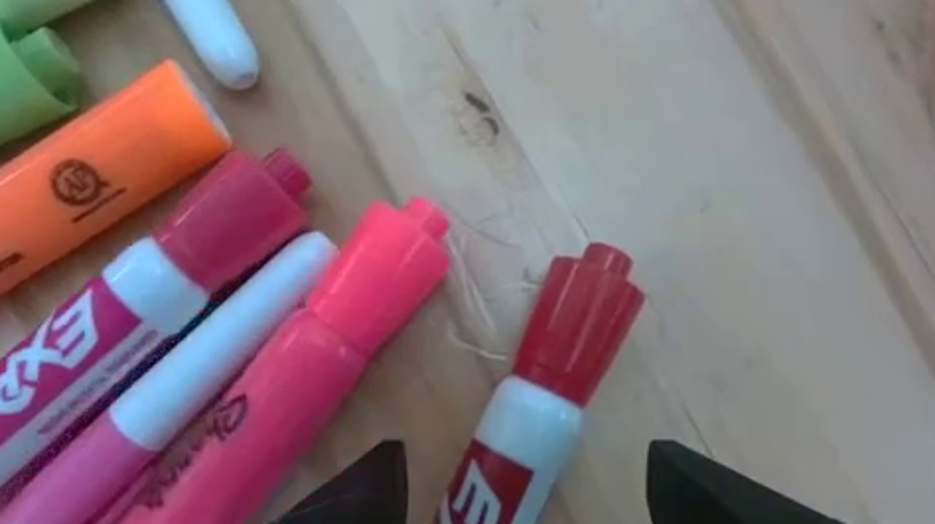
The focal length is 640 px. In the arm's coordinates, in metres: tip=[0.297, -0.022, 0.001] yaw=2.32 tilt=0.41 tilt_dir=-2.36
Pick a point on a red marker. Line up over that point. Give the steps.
Red marker: pixel (511, 477)
Going straight down, the gripper lands at: (527, 458)
Gap right in the picture: about -0.003 m
Gap up in the picture: about -0.004 m
Picture right, in the arm's axes = (cos(yaw), sin(yaw)) = (cos(2.32), sin(2.32)) = (-0.681, 0.732)
Picture up, in the arm's axes = (-sin(yaw), cos(yaw)) = (-0.732, -0.681)
Move = gap right * picture right + gap up * picture up = -0.003 * (-0.681, 0.732) + (-0.004) * (-0.732, -0.681) = (0.005, 0.001) m
New position = tip + move = (0.297, -0.022) + (0.005, 0.001) = (0.302, -0.021) m
Length of the move = sqrt(0.005^2 + 0.001^2) = 0.005 m
Lined up already (within 0.02 m)? 0.005 < 0.02, so yes
